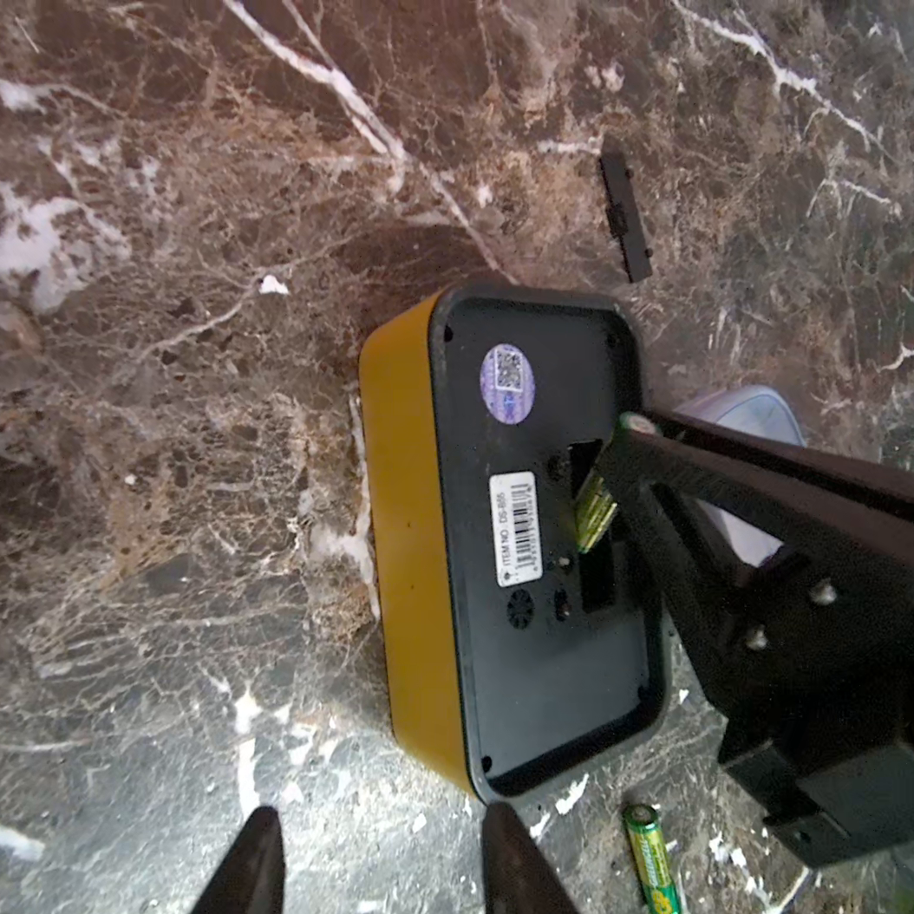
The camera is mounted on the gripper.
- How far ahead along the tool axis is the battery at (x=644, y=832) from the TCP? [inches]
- 4.1 in.
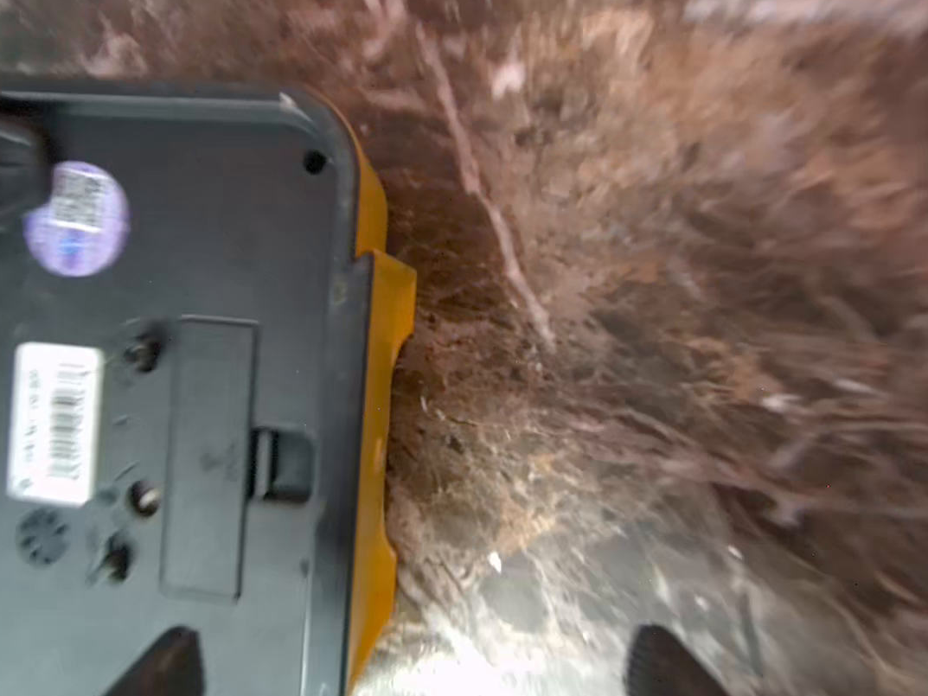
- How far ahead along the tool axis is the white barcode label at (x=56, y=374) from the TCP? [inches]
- 1.8 in.
